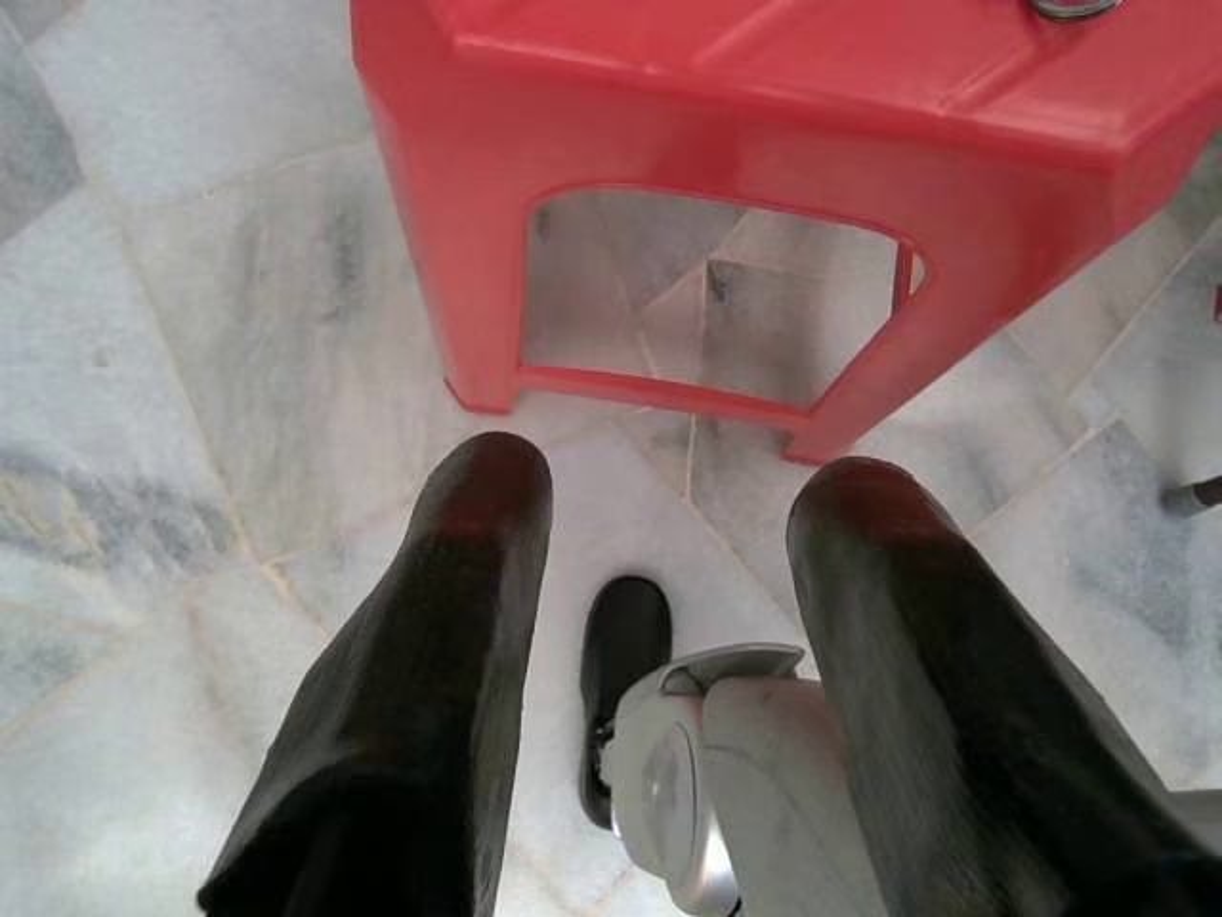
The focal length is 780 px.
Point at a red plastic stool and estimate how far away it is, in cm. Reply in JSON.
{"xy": [1003, 138], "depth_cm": 22.5}
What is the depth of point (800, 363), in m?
0.673
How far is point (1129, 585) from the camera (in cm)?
67.1
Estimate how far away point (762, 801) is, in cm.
21.3
